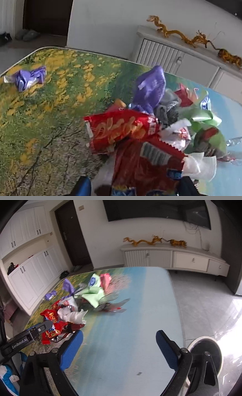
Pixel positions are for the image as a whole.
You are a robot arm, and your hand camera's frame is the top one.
> The spot at pixel x=174, y=99 closer than 100 millimetres to the lens? Reply YES or NO.
NO
> How much farther from the viewer is the spot at pixel x=202, y=42 than the lone purple wrapper @ x=27, y=80 in millimetres? Roughly is fine. Spell it out.
nine hundred forty-four millimetres
> Distance of the spot at pixel x=24, y=72 relative to the lone purple wrapper @ x=27, y=80 in millimetres? Roughly is fine. Spell it out.
twelve millimetres
> Can you tell how far the spot at pixel x=234, y=99 is from the camera in millimetres? Roughly is fine. Spell it out.
one thousand two hundred one millimetres
> Next, the distance between the spot at pixel x=234, y=99 and the spot at pixel x=93, y=81. [millimetres] Roughly is fine. Spell it out.
one thousand three hundred thirty-four millimetres
> If you measured straight from the spot at pixel x=234, y=92 to the spot at pixel x=114, y=99 with a ruler, what would you get in millimetres? Roughly is fine. Spell it out.
one thousand two hundred ninety-one millimetres
